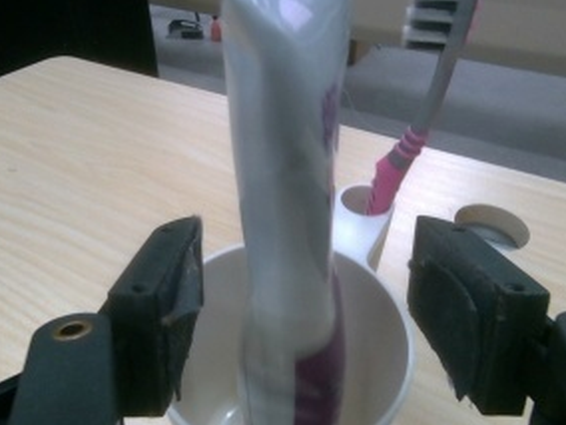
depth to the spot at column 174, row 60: 2163 mm
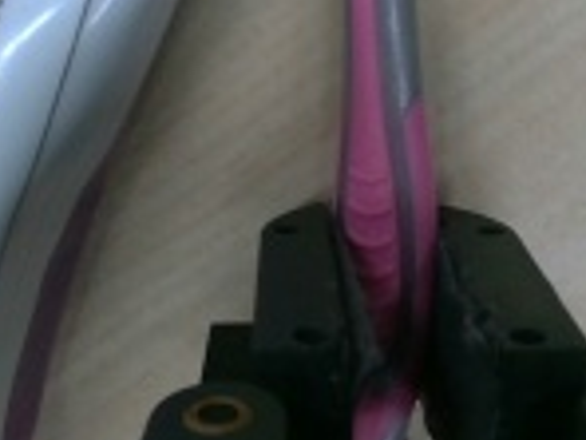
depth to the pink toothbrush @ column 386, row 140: 83 mm
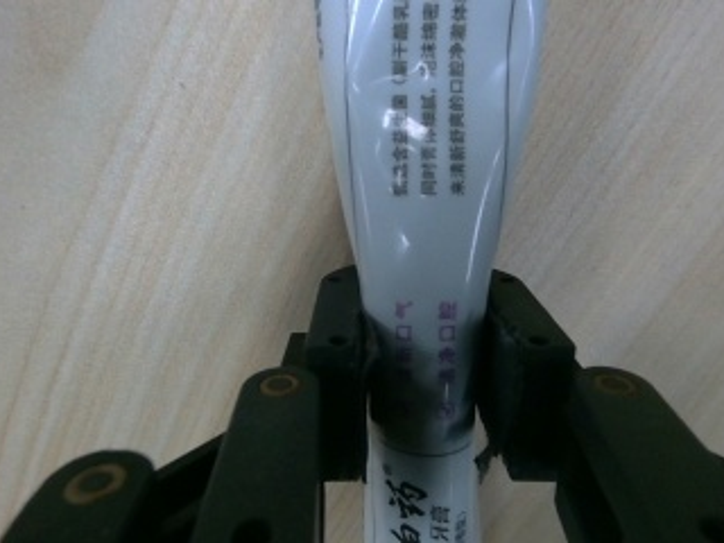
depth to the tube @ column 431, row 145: 65 mm
